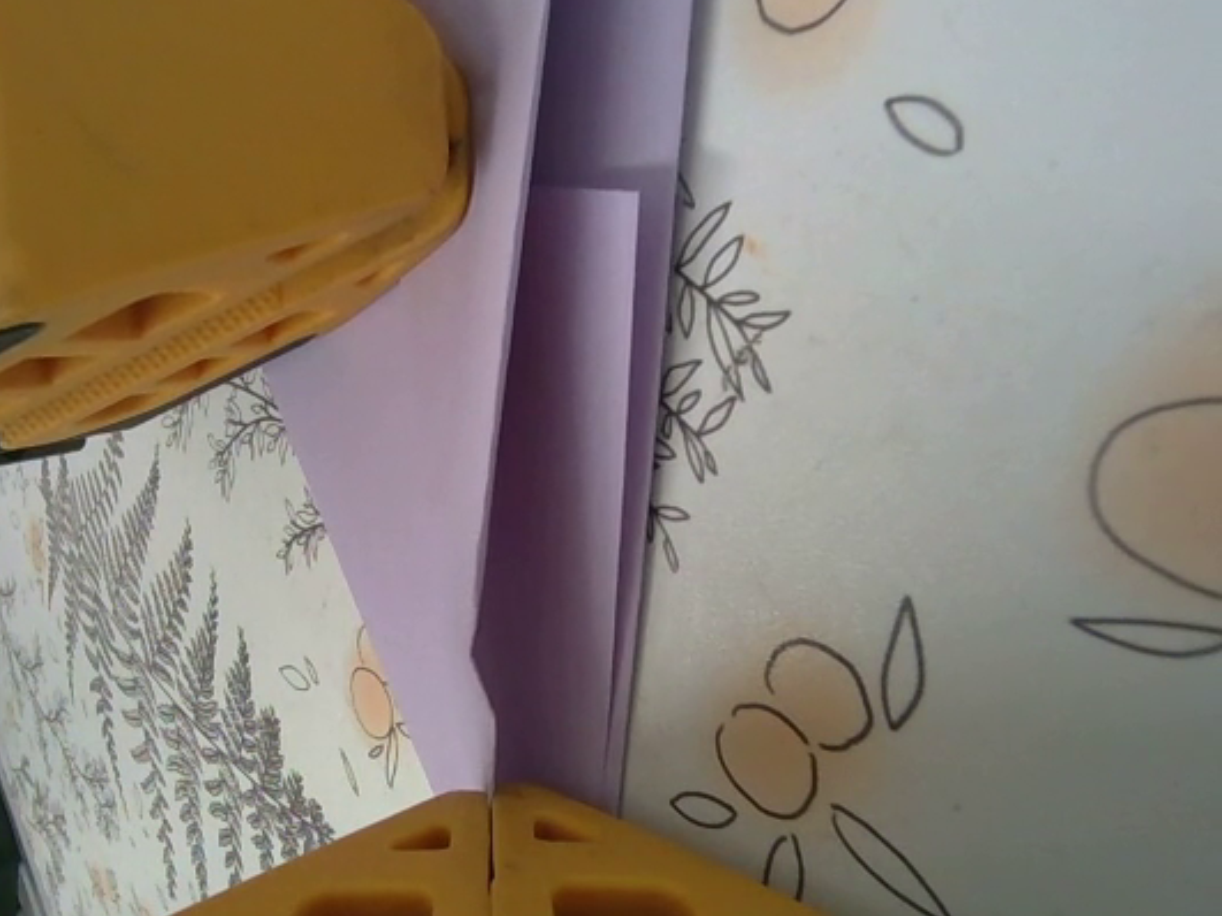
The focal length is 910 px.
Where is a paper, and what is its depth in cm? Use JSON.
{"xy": [548, 597], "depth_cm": 8.6}
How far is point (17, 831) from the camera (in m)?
0.343
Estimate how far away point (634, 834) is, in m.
0.079
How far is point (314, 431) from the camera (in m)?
0.119
